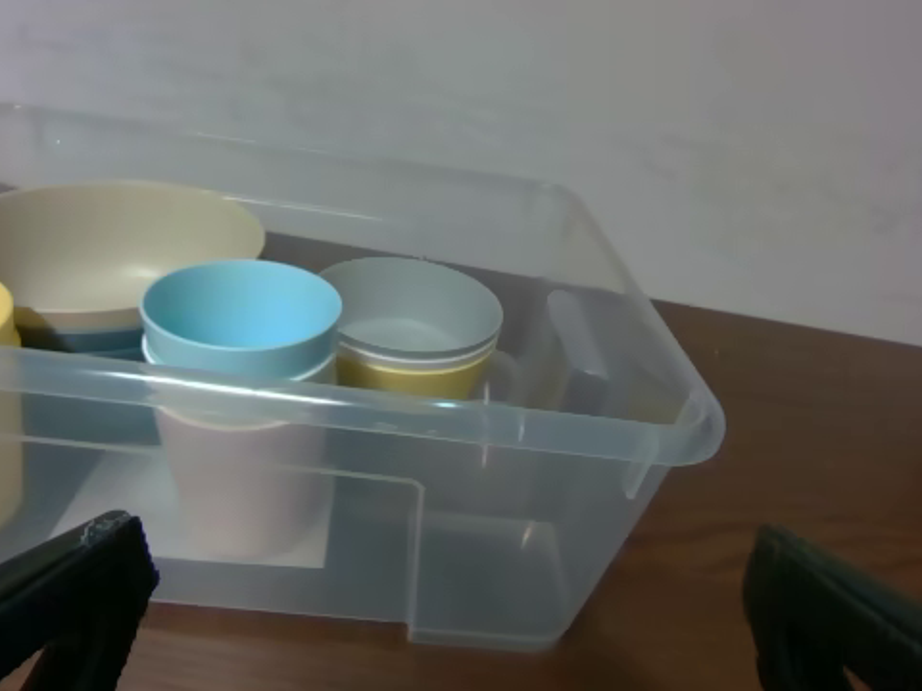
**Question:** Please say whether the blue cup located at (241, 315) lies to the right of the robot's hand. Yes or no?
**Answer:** No.

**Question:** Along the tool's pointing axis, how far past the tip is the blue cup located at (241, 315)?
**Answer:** 17.7 centimetres.

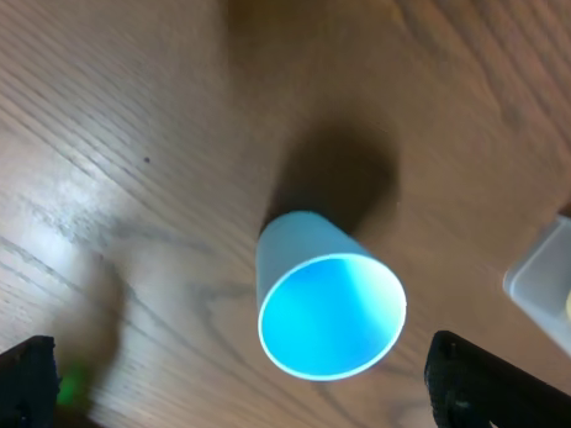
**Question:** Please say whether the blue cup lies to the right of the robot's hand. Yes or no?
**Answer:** Yes.

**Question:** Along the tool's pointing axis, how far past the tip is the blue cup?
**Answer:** 14.5 centimetres.

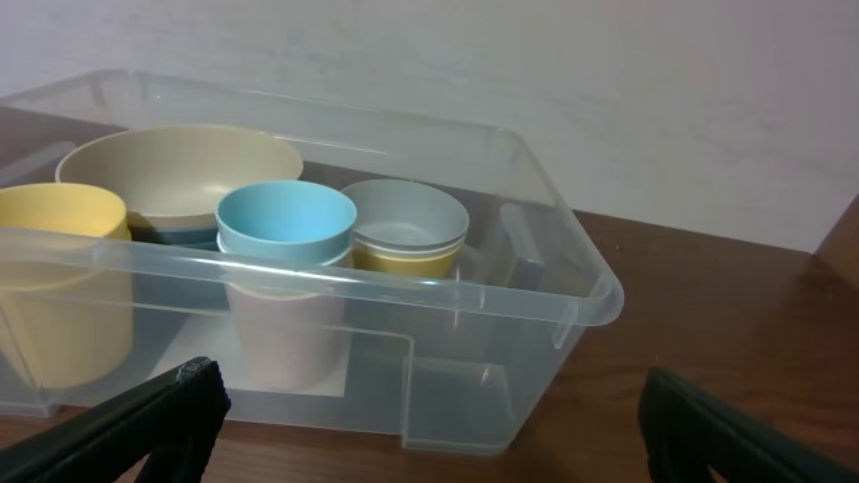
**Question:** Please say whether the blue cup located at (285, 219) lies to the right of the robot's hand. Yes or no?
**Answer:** No.

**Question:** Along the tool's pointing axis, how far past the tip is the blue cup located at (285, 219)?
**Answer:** 17.6 centimetres.

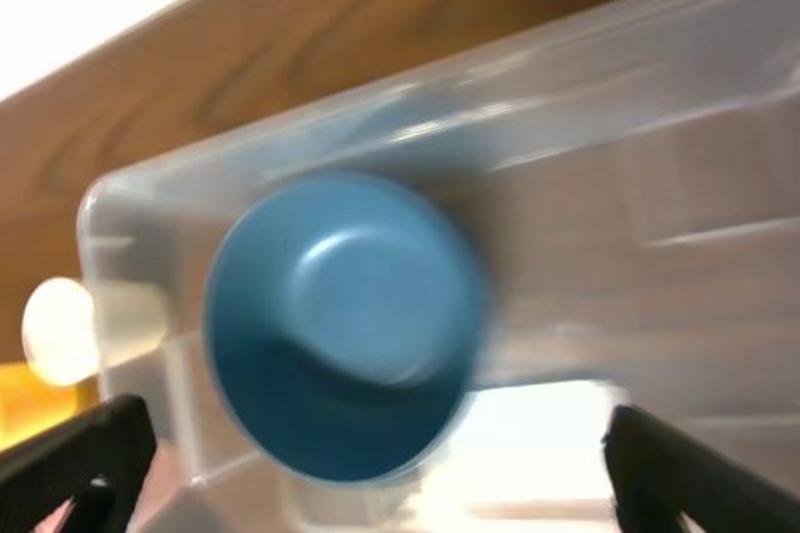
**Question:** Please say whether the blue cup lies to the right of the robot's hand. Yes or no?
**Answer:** No.

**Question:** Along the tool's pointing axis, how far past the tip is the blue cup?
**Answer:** 20.6 centimetres.

